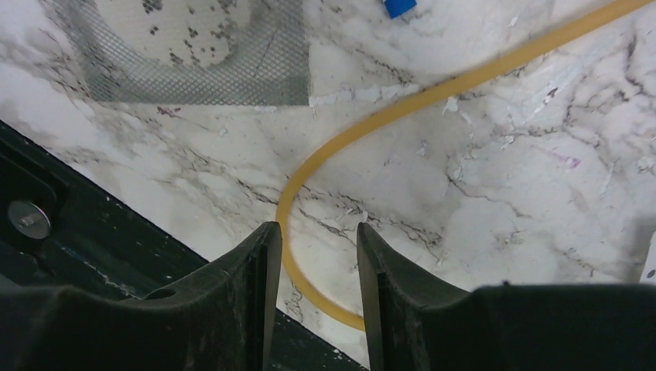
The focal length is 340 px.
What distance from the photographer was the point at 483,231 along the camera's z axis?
192mm

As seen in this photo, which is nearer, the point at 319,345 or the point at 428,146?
the point at 428,146

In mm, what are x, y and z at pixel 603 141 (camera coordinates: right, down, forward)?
(135, -23, 164)

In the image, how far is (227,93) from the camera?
0.589 ft

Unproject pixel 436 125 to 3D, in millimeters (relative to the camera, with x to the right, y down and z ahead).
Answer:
(55, -32, 172)

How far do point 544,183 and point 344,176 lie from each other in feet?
0.348

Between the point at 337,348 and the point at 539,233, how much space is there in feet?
0.513

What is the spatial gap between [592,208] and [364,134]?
0.129 meters

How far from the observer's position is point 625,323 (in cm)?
3.1

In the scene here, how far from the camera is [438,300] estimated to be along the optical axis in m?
0.066

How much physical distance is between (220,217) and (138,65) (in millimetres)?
98

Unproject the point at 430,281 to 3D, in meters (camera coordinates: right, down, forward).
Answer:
(0.024, 0.023, 0.081)

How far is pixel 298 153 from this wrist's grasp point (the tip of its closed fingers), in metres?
0.056

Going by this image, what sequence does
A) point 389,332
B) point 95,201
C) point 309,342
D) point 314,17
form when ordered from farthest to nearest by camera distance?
point 309,342 → point 95,201 → point 314,17 → point 389,332

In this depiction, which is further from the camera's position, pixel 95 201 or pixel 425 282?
pixel 95 201

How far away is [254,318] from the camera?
0.095 meters

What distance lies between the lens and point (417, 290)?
7.4cm

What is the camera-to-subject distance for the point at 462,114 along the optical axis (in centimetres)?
16.8

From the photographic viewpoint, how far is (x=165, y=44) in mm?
165

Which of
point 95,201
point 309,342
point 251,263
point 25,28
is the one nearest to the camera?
point 251,263

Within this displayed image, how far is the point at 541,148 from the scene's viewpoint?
6.67 inches

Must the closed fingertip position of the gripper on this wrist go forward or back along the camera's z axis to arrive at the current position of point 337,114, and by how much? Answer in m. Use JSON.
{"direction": "forward", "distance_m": 0.027}

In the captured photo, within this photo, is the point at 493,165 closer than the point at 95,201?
Yes

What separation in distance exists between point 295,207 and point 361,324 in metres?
0.097

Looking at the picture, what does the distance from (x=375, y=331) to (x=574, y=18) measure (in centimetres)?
15.8

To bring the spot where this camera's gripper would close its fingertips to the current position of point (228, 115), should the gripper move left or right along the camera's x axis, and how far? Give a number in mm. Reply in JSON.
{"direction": "left", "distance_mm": 51}

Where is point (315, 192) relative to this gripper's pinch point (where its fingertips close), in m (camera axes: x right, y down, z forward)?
(-0.003, -0.016, 0.047)
